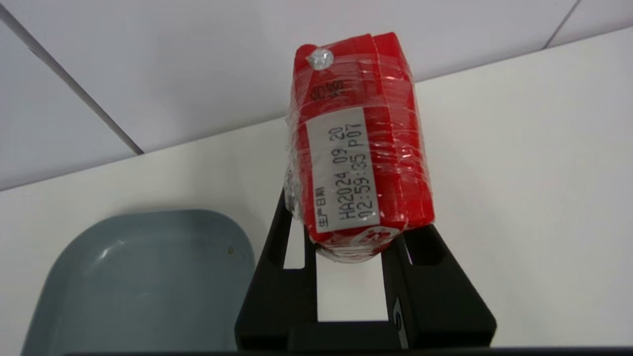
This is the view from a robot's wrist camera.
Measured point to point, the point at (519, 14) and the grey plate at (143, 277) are 0.378 m apart.
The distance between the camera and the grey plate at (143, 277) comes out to 0.226 m.
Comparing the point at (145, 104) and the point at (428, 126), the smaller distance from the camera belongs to the point at (145, 104).
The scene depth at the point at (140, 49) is 0.203 m.
